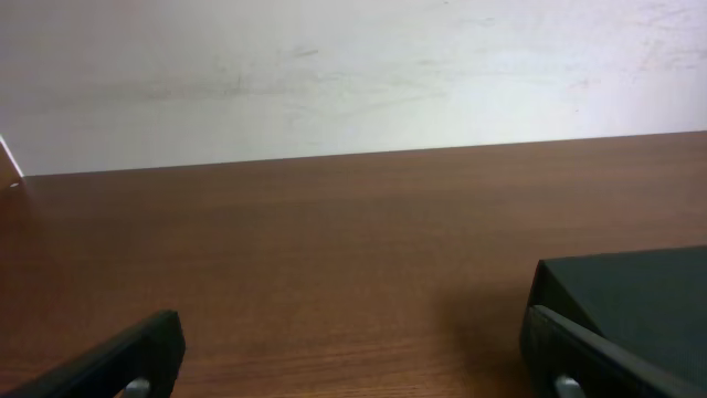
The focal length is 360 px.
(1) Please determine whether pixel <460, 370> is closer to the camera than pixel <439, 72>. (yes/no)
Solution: yes
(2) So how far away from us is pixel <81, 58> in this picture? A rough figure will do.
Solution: 542 mm
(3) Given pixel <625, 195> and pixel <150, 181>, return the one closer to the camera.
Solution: pixel <625, 195>
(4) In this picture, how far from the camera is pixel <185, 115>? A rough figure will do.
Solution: 591 mm
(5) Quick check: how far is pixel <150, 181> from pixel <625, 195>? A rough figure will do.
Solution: 703 mm
